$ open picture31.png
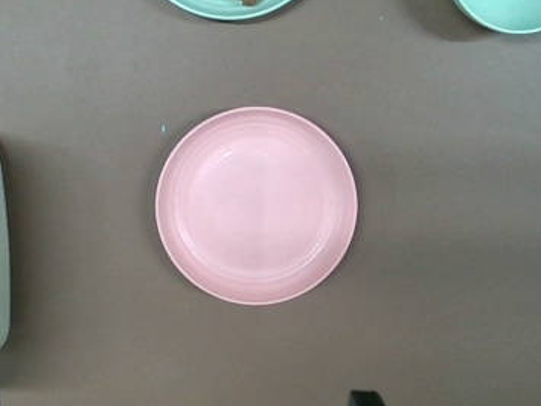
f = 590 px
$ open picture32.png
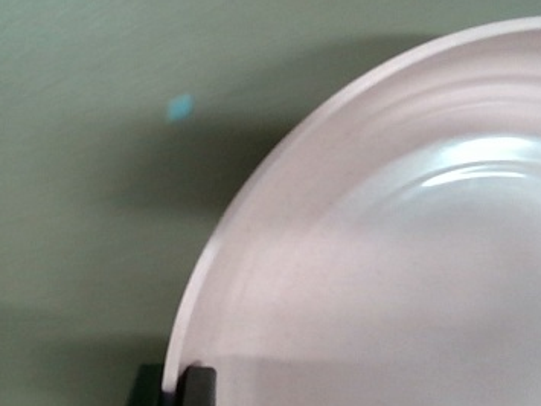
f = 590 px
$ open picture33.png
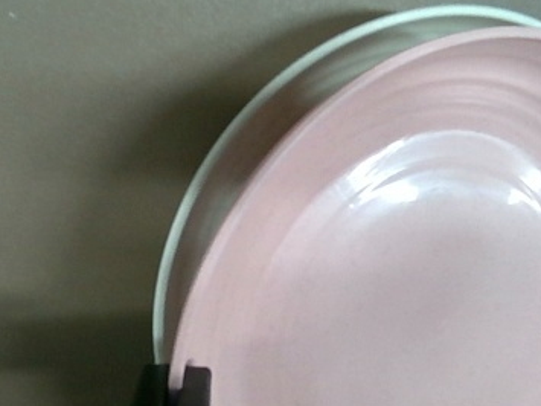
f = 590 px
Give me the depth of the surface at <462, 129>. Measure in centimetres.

17.0 centimeters

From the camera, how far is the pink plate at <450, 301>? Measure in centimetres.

18.9 centimeters

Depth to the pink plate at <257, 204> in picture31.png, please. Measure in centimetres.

60.6 centimeters

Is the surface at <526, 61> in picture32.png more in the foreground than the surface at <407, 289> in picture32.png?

yep

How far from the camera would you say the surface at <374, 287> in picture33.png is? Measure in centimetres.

18.1 centimeters

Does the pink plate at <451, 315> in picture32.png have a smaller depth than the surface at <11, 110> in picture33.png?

nope

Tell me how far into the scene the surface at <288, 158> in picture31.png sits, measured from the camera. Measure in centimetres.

60.0 centimeters

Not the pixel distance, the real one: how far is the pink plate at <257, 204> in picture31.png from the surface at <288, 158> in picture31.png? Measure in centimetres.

5.7 centimeters

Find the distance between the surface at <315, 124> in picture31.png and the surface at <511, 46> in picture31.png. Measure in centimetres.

20.5 centimeters

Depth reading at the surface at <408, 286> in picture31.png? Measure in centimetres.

63.2 centimeters

